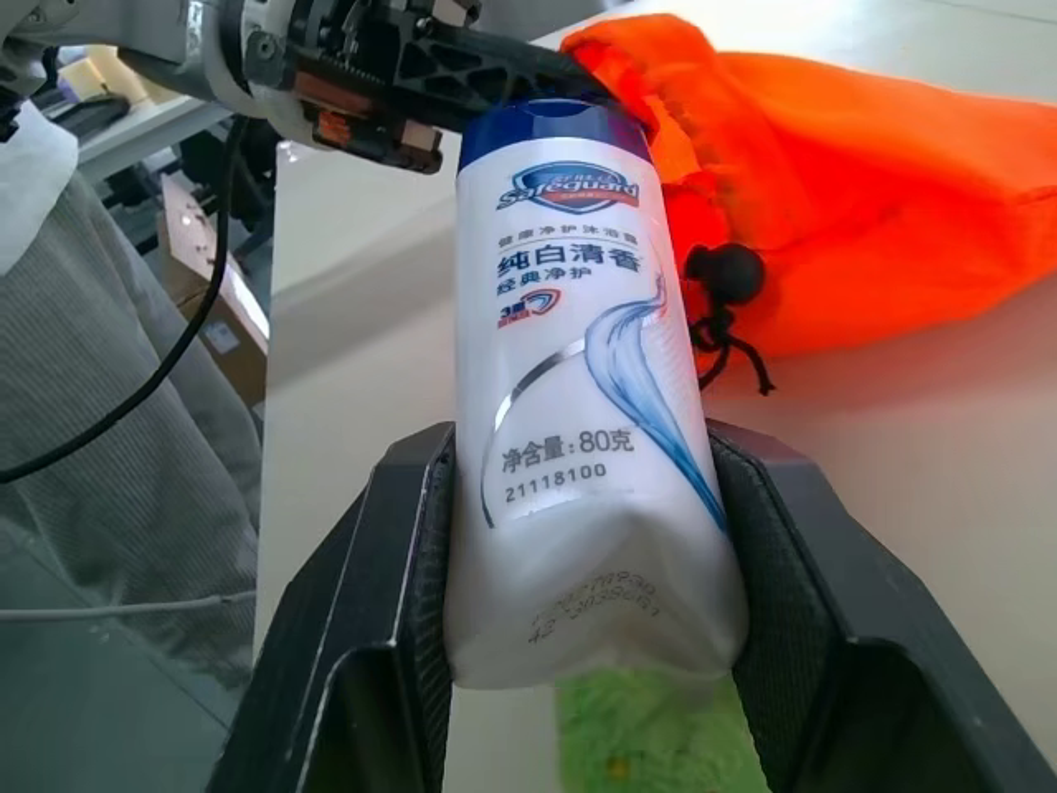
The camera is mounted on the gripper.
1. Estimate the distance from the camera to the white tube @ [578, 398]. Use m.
0.076 metres
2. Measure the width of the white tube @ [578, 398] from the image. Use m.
0.032 metres
